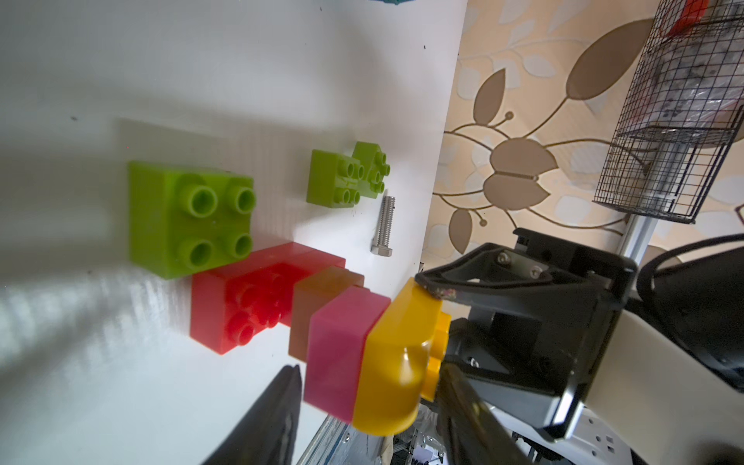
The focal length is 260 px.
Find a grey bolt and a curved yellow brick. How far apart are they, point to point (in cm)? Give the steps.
Grey bolt: pixel (381, 249), depth ≈ 28.9 cm
Curved yellow brick: pixel (404, 331), depth ≈ 8.8 cm
Offset in the image plane ≈ 1.4 cm
Depth offset = 28.9 - 8.8 = 20.1 cm
Distance = sqrt(offset in the image plane^2 + depth offset^2) = sqrt(1.4^2 + 20.1^2) = 20.1 cm
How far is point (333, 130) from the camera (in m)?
0.174
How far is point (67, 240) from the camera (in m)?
0.070
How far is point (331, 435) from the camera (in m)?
0.300
